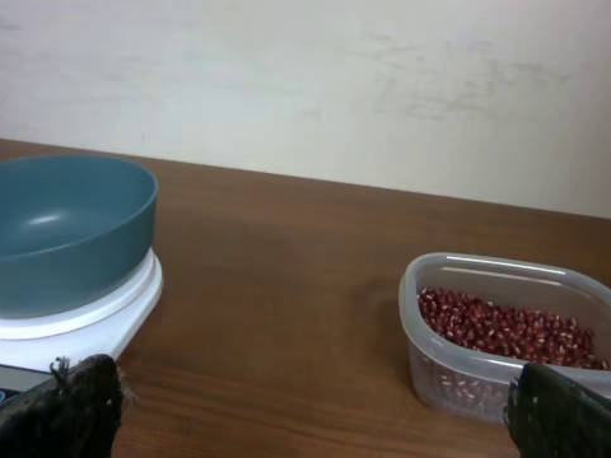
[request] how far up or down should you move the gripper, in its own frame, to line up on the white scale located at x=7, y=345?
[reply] 11.8 cm down
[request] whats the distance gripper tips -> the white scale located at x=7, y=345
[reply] 28.6 cm
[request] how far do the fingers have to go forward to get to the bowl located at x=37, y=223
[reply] 26.1 cm
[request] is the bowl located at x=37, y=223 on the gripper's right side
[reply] No
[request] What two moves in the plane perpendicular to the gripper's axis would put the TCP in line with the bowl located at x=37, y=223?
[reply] 25.5 cm left, 7.7 cm down
